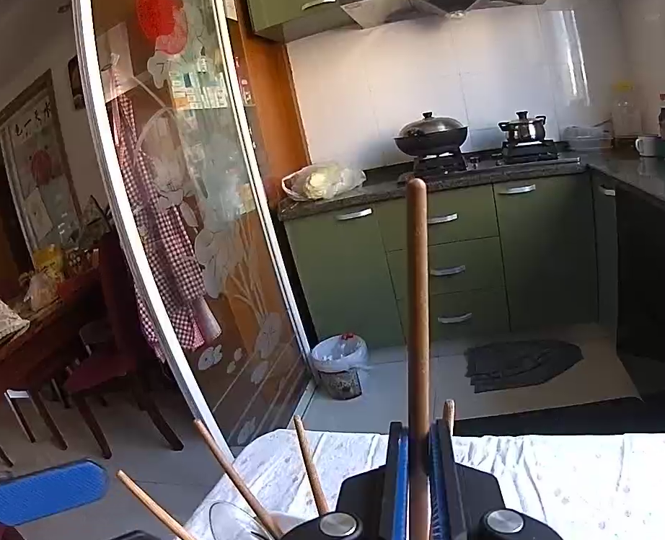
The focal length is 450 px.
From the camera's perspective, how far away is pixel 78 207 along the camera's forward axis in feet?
9.443

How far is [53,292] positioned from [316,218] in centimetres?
136.8

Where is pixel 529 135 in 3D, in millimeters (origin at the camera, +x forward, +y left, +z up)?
(1743, -823, 610)

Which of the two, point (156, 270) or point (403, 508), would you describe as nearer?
point (403, 508)

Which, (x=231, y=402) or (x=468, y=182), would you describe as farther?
(x=468, y=182)

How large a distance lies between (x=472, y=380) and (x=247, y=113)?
4.723ft

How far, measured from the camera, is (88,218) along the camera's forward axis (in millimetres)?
2525

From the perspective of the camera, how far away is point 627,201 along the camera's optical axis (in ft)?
3.729

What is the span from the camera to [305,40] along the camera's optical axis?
2124mm

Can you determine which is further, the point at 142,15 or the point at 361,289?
the point at 361,289

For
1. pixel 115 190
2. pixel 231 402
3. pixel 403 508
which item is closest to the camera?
pixel 403 508

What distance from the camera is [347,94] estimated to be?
2.171 metres

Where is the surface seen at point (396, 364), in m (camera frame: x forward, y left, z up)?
(1.975, -0.287, -0.428)

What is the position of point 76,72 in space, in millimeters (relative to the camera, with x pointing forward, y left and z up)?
(2490, 1811, 1402)

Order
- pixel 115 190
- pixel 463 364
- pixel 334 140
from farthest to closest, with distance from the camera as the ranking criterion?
pixel 334 140
pixel 463 364
pixel 115 190

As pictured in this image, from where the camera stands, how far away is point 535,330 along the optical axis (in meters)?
1.795

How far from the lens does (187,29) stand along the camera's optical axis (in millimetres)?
1359

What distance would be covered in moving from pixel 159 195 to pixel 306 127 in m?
1.261

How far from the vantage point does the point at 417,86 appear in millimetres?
2071

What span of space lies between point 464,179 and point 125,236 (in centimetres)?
121.3

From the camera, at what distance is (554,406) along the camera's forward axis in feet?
4.582

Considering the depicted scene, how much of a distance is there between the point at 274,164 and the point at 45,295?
4.211 ft

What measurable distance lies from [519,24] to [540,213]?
3.454ft
